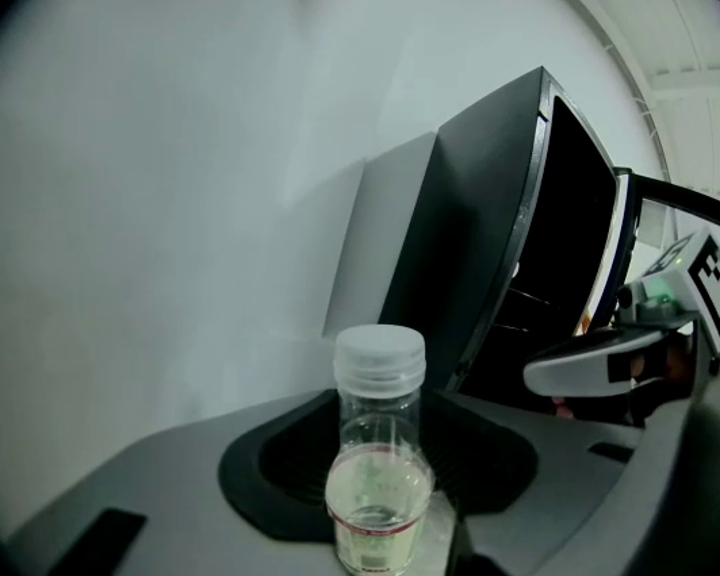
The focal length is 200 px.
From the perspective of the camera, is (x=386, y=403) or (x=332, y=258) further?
(x=332, y=258)

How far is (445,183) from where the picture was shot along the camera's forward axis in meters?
0.409

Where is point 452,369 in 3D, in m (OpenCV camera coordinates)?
(0.144, 0.128, 0.287)

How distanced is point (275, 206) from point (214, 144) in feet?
0.643

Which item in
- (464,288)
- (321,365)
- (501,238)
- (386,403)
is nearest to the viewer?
(386,403)

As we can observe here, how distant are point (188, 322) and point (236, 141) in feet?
1.394

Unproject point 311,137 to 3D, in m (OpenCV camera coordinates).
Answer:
(-0.110, -0.332, 0.390)

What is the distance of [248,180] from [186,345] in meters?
0.429

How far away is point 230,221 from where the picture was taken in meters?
0.392

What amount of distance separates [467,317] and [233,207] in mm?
492

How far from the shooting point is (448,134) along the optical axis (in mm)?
424

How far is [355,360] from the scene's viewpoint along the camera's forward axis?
7.7 centimetres

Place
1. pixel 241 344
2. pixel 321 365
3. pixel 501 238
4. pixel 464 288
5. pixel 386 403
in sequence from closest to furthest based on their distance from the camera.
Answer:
pixel 386 403, pixel 501 238, pixel 464 288, pixel 241 344, pixel 321 365

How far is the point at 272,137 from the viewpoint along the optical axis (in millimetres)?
360

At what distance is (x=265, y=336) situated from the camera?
0.494m

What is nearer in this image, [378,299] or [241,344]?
[241,344]

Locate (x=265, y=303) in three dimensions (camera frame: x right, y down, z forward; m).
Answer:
(-0.226, 0.037, 0.471)

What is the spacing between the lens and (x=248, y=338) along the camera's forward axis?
1.565 ft

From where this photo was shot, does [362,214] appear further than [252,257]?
Yes

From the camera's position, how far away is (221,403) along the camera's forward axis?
1.653ft

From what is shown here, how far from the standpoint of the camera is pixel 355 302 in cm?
60.8

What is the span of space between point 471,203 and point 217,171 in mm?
507

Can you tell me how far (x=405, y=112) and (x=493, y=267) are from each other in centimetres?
50.2
